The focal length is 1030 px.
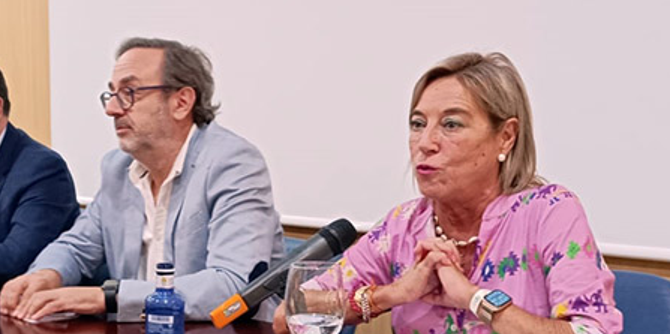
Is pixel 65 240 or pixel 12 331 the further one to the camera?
pixel 65 240

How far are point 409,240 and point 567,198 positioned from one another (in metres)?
0.33

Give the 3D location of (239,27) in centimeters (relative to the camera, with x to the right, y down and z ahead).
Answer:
(-33, -47, 351)

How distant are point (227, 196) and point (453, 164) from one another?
1.91 feet

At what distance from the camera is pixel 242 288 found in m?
2.09

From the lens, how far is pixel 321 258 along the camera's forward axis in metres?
1.84

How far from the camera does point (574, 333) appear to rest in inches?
62.6

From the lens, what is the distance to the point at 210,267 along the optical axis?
2143mm

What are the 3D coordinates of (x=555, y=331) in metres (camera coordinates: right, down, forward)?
(0.33, 0.25, 1.60)

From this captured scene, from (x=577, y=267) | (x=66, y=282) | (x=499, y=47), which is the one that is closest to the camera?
(x=577, y=267)

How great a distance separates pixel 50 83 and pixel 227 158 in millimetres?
2174

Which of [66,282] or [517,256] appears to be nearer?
[517,256]

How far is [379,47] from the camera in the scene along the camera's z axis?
124 inches

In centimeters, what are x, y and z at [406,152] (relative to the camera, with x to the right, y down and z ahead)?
(21, -4, 310)

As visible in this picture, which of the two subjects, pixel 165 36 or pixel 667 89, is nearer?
pixel 667 89

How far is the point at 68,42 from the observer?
13.4 ft

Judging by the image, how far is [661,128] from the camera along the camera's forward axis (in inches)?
106

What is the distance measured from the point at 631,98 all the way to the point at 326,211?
1006 millimetres

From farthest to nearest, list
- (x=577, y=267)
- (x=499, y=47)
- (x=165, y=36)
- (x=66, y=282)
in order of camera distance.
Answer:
(x=165, y=36)
(x=499, y=47)
(x=66, y=282)
(x=577, y=267)

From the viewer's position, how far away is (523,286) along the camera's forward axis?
180 cm

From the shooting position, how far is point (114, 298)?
2.01 meters

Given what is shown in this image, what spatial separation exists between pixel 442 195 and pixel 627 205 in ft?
3.48

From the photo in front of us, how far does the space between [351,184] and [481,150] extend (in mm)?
1396
